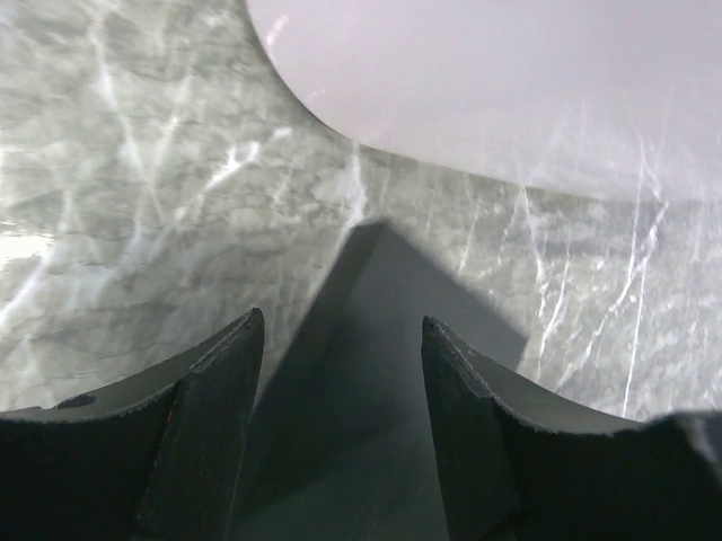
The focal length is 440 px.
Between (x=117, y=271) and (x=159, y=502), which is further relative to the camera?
(x=117, y=271)

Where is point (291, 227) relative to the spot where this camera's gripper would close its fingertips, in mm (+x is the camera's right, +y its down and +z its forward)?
(-21, -36, 23)

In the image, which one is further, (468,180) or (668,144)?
(668,144)

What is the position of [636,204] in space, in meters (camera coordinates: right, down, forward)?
(0.202, -0.050, 0.319)

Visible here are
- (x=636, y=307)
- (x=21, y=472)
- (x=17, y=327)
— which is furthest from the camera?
(x=636, y=307)

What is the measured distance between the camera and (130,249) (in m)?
0.142

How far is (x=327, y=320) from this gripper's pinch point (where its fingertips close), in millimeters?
32

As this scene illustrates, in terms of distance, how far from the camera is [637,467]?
1.59 inches

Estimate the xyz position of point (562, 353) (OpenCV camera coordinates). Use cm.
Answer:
(12.4, 4.9, 26.8)

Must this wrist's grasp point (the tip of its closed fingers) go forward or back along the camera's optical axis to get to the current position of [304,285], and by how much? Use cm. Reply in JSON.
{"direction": "forward", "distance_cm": 2.6}

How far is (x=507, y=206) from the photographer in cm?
24.1

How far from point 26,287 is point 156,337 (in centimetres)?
3.9

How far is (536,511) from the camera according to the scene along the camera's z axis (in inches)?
2.37

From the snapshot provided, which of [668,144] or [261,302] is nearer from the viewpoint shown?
[261,302]

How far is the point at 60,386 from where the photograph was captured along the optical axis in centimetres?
13.2

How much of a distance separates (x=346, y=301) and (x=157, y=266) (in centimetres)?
7.5

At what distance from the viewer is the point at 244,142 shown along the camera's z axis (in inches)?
6.38

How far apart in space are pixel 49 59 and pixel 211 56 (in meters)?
0.049

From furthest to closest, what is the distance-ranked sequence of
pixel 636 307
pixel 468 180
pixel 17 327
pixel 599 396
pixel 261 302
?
pixel 636 307 > pixel 599 396 > pixel 468 180 > pixel 261 302 > pixel 17 327

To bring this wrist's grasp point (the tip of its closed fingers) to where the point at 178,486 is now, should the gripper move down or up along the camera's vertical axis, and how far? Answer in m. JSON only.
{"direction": "down", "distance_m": 0.022}

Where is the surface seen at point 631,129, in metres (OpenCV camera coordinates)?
(0.183, -0.097, 0.294)

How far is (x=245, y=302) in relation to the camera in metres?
0.162

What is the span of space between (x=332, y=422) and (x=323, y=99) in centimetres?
12.9

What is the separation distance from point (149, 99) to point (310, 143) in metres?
0.060

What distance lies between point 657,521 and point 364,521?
0.580ft

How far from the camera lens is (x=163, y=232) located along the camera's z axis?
0.483 feet

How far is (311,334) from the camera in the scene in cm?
17.7
